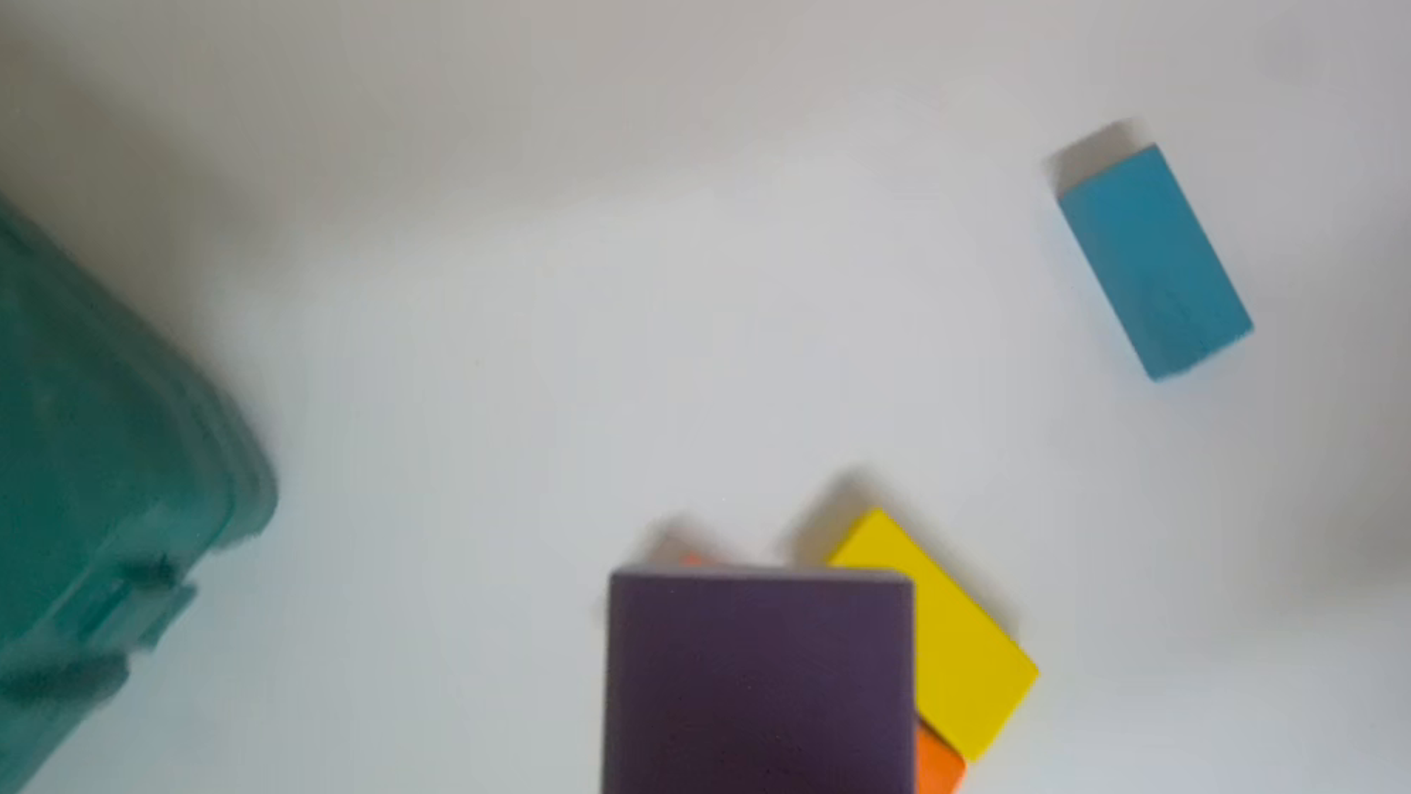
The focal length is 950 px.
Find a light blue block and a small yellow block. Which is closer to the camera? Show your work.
Light blue block: pixel (1169, 289), depth: about 26.7 cm
Small yellow block: pixel (979, 674), depth: about 24.1 cm
Compare the depths: 24.1 < 26.7
Closer to the camera: small yellow block
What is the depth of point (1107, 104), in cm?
29.2
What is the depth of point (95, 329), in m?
0.199
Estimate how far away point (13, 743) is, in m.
0.192
